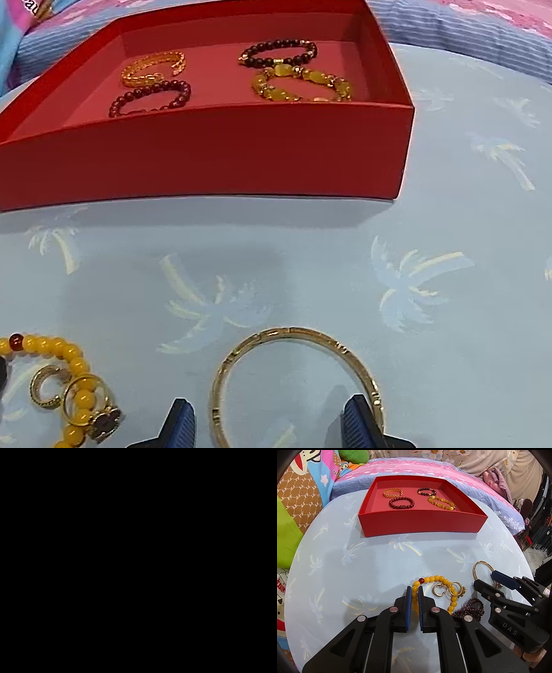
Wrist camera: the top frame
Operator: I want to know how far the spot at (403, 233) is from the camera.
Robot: around 16.8 cm
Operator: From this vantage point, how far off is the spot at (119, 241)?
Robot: around 17.7 cm
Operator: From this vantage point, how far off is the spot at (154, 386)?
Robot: around 12.5 cm
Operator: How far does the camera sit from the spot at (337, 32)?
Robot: around 34.0 cm
